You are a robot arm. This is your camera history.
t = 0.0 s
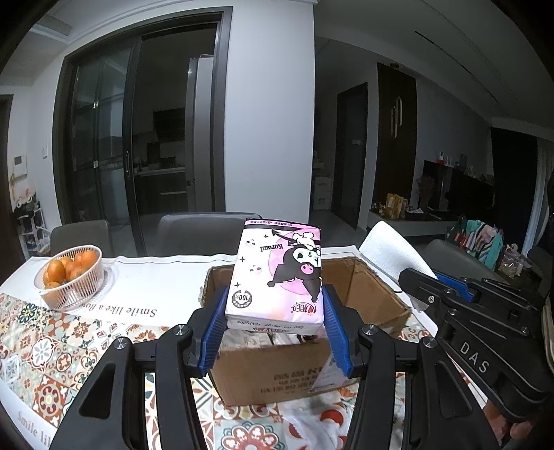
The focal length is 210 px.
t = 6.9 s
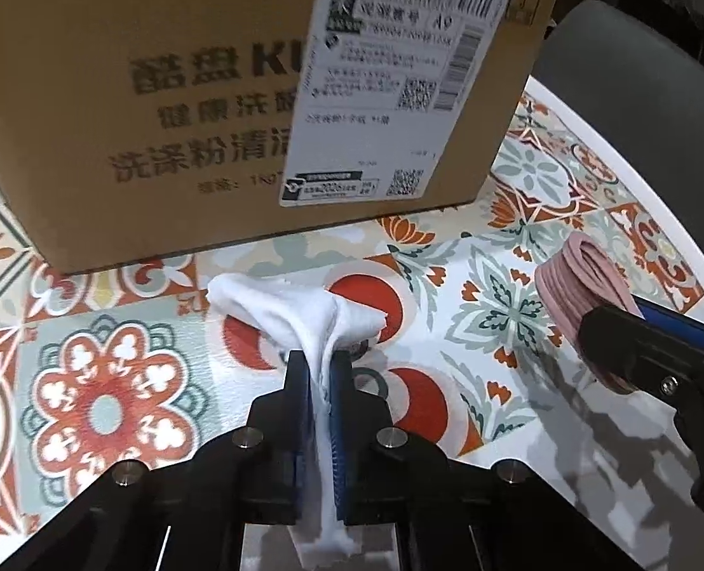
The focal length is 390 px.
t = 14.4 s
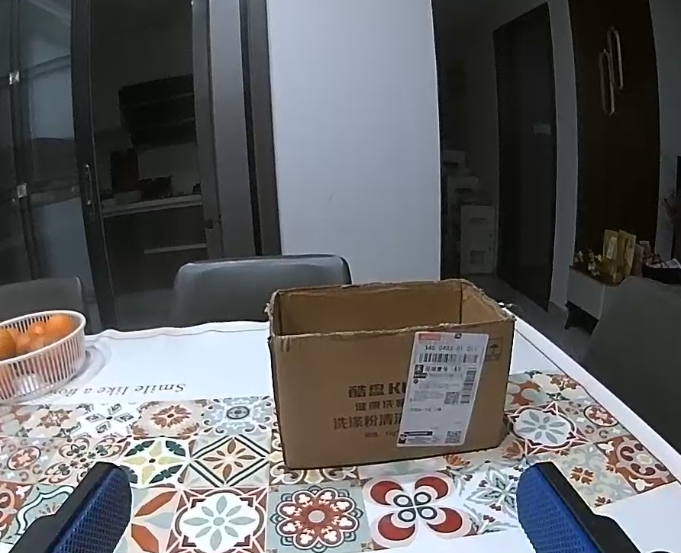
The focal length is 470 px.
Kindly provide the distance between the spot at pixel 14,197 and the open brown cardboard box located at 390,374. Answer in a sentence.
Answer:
The actual distance between the spot at pixel 14,197 and the open brown cardboard box located at 390,374 is close to 1931 mm.
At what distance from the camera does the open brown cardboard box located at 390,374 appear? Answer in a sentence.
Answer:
The open brown cardboard box located at 390,374 is at a depth of 428 mm.
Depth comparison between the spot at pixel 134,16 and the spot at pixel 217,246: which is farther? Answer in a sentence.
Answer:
Comparing the spot at pixel 217,246 and the spot at pixel 134,16, the more distant object is the spot at pixel 134,16.
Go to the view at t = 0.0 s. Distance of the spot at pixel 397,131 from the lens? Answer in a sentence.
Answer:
The spot at pixel 397,131 appears at a camera distance of 2073 mm.
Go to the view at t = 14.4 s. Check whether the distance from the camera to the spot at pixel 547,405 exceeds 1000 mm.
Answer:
No.
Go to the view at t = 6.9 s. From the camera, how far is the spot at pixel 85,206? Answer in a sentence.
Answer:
From where the picture was taken, the spot at pixel 85,206 is about 124 mm away.
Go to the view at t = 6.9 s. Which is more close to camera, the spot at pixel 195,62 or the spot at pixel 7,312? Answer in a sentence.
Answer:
Of the spot at pixel 195,62 and the spot at pixel 7,312, the lower depth value goes to the spot at pixel 195,62.
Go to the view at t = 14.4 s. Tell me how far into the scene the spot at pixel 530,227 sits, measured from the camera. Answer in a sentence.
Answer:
In camera coordinates, the spot at pixel 530,227 has a depth of 3247 mm.
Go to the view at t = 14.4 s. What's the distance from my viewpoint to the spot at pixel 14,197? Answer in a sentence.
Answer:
Measured from the camera, the spot at pixel 14,197 is 1641 mm away.
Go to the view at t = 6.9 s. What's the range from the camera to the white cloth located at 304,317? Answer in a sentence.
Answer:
In camera coordinates, the white cloth located at 304,317 has a depth of 124 mm.
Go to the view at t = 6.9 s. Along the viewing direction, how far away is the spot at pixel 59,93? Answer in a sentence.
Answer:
The scene depth at the spot at pixel 59,93 is 84 mm.
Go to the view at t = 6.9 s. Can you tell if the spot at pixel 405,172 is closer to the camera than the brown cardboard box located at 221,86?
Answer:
No.
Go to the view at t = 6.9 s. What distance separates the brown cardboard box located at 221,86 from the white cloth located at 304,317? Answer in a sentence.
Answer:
The white cloth located at 304,317 lies at a distance from the brown cardboard box located at 221,86 of about 80 mm.
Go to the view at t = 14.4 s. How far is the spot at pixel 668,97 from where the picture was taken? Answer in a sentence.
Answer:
From where the picture was taken, the spot at pixel 668,97 is about 2363 mm away.
